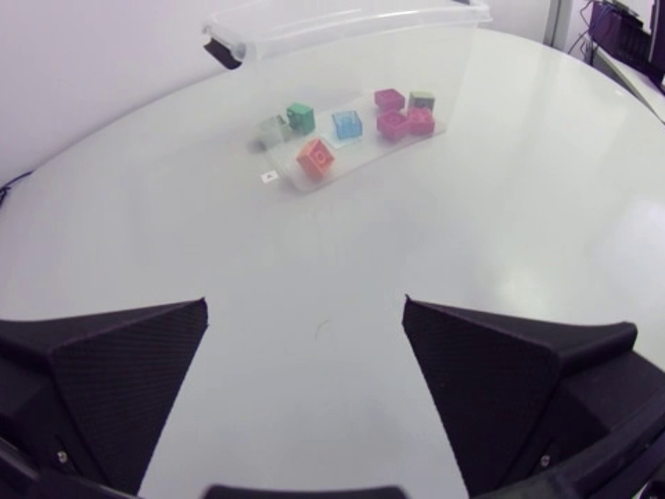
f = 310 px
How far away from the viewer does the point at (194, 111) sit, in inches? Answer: 18.2 inches
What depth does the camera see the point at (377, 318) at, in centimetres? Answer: 25.0 centimetres
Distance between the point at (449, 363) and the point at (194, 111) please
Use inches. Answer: 21.1 inches
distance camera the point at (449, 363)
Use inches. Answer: 3.1 inches
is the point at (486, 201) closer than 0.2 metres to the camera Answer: nope
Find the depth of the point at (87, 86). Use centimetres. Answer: 41.4 centimetres
